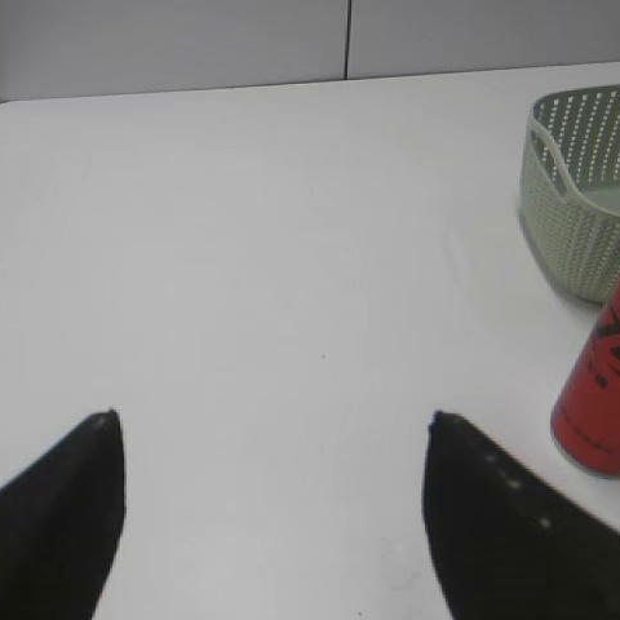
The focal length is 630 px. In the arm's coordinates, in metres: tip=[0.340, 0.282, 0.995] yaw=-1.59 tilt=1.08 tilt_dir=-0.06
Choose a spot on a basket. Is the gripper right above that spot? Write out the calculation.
Basket: pixel (593, 233)
Going straight down, the gripper lands: below the image
Offset right in the image ≈ 0.216 m
Offset up in the image ≈ 0.240 m
Image right, in the arm's axes = (cos(yaw), sin(yaw)) = (cos(-1.59), sin(-1.59)) = (-0.019, -1.000)
Image up, in the arm's axes = (-sin(yaw), cos(yaw)) = (1.000, -0.019)
Move = offset right · image right + offset up · image up = 0.216 · (-0.019, -1.000) + 0.240 · (1.000, -0.019) = (0.236, -0.221) m
New position = tip + move = (0.340, 0.282) + (0.236, -0.221) = (0.576, 0.061) m
Distance to move = √(0.236² + (-0.221)²) = 0.323 m
Lined up (within 0.02 m)? 0.323 ≥ 0.02, so no
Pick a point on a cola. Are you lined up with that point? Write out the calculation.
Cola: pixel (618, 375)
Going straight down, the gripper lands: below the image
Offset right in the image ≈ 0.177 m
Offset up in the image ≈ 0.118 m
Image right, in the arm's axes = (cos(yaw), sin(yaw)) = (cos(-1.59), sin(-1.59)) = (-0.019, -1.000)
Image up, in the arm's axes = (-sin(yaw), cos(yaw)) = (1.000, -0.019)
Move = offset right · image right + offset up · image up = 0.177 · (-0.019, -1.000) + 0.118 · (1.000, -0.019) = (0.115, -0.179) m
New position = tip + move = (0.340, 0.282) + (0.115, -0.179) = (0.455, 0.103) m
Distance to move = √(0.115² + (-0.179)²) = 0.213 m
Lined up (within 0.02 m)? 0.213 ≥ 0.02, so no
